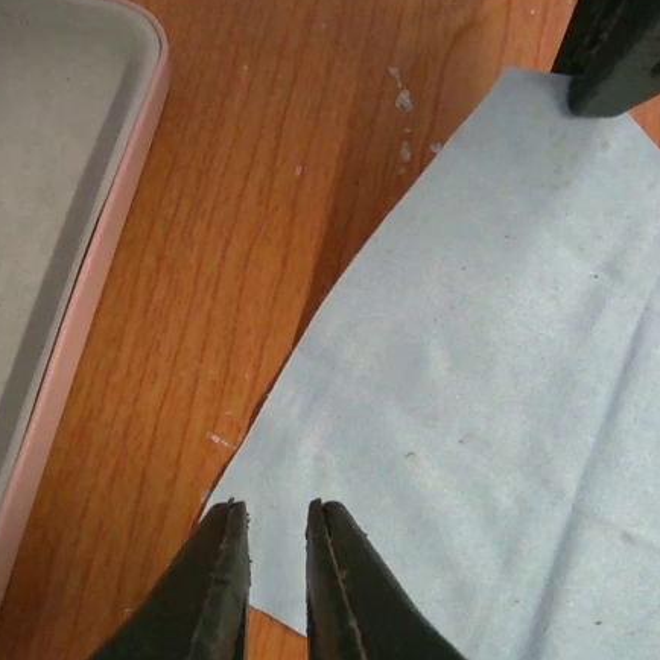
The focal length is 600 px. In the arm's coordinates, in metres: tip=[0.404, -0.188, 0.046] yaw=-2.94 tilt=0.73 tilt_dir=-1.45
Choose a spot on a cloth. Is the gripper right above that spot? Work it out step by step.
Cloth: pixel (522, 385)
Going straight down, the gripper lands at: (265, 531)
Error right in the image ≈ 0.062 m
Error up in the image ≈ 0.033 m
Image right, in the arm's axes = (cos(yaw), sin(yaw)) = (cos(-2.94), sin(-2.94)) = (-0.980, -0.200)
Image up, in the arm's axes = (-sin(yaw), cos(yaw)) = (0.200, -0.980)
Move = error right × image right + error up × image up = 0.062 × (-0.980, -0.200) + 0.033 × (0.200, -0.980) = (-0.054, -0.045) m
Goal = tip + move = (0.404, -0.188) + (-0.054, -0.045) = (0.350, -0.233) m
Length of the move = √((-0.054)² + (-0.045)²) = 0.070 m
Lined up (within 0.02 m)? 0.070 ≥ 0.02, so no
